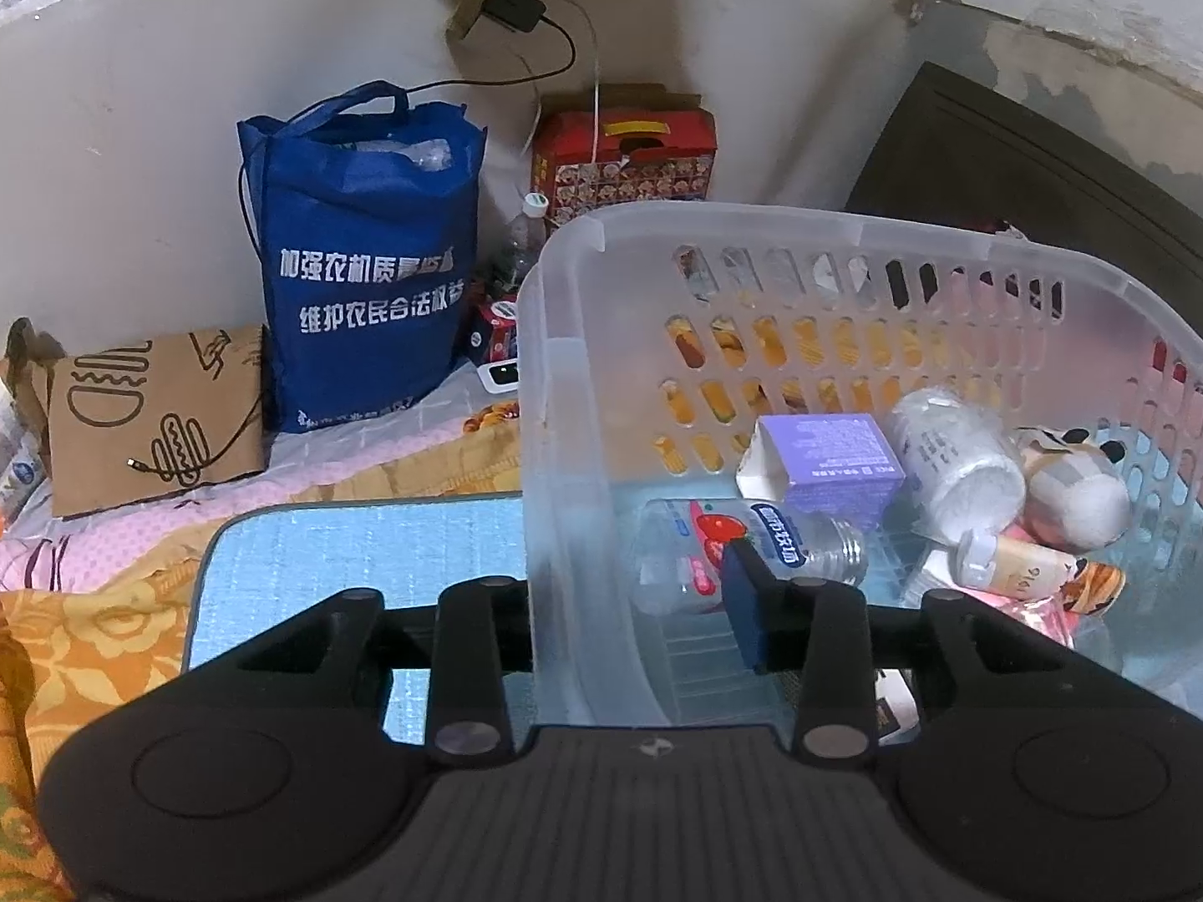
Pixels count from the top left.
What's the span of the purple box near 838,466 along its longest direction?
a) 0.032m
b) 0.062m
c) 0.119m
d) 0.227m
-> b) 0.062m
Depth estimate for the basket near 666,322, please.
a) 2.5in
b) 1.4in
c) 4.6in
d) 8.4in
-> d) 8.4in
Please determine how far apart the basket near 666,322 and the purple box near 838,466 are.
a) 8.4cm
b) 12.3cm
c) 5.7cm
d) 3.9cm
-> a) 8.4cm
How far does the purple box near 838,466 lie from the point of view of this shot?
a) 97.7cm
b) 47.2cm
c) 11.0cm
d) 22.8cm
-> d) 22.8cm
